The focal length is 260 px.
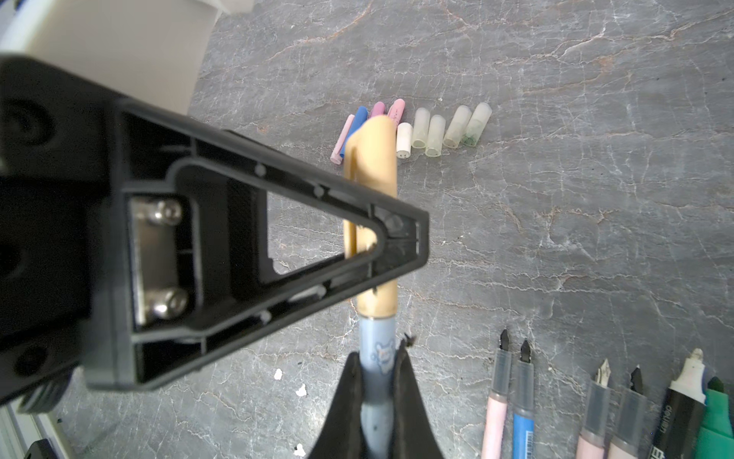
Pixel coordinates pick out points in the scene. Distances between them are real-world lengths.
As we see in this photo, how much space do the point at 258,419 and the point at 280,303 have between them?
0.235 metres

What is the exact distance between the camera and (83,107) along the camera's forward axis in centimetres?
5.7

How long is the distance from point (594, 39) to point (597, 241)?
0.180 metres

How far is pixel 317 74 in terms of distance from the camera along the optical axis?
360mm

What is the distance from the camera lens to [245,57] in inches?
17.31

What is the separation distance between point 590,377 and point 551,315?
0.128 ft

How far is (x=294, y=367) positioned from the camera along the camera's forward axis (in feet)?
0.796

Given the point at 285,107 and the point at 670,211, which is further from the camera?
the point at 285,107

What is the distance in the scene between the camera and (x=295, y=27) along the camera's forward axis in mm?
415

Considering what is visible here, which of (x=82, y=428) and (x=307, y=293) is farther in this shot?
(x=82, y=428)

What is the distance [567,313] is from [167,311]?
22.5cm

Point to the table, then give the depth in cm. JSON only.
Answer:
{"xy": [556, 238], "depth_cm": 20.0}

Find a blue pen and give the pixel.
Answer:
(377, 341)

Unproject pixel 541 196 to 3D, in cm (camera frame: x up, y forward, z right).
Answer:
(1.8, 21.2, 13.4)

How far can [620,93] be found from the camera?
0.705 ft

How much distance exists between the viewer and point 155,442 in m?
0.271

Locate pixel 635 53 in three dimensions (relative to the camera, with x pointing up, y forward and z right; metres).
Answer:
(0.133, 0.221, 0.220)

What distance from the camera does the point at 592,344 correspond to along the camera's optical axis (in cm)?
17.4
